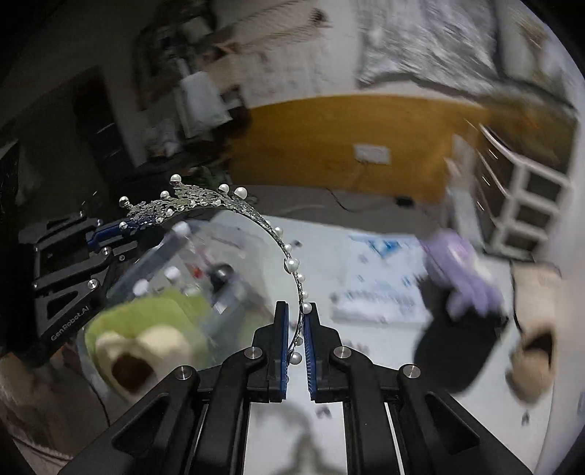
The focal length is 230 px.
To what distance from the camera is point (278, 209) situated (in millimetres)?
1148

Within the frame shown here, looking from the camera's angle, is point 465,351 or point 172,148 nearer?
point 465,351

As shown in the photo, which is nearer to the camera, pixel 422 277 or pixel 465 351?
pixel 465 351

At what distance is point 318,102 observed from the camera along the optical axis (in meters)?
0.903

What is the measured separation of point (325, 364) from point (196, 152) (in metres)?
1.626

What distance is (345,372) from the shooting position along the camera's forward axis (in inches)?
2.87

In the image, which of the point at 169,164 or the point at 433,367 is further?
the point at 169,164

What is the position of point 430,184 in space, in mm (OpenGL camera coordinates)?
(626, 315, -897)

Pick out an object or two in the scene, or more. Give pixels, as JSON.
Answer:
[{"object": "tiara", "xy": [234, 205]}, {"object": "container", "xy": [176, 263]}]

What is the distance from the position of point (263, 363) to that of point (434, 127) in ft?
3.427

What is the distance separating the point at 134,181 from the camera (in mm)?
1521

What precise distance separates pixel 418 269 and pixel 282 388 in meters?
0.494

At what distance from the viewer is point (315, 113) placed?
0.951m

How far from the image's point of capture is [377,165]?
0.987 m

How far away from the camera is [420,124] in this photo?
2.455ft

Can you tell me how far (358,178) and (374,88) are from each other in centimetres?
47.5

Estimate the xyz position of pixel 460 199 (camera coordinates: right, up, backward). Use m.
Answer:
(0.577, 0.184, -0.634)

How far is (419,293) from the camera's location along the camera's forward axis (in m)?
0.426
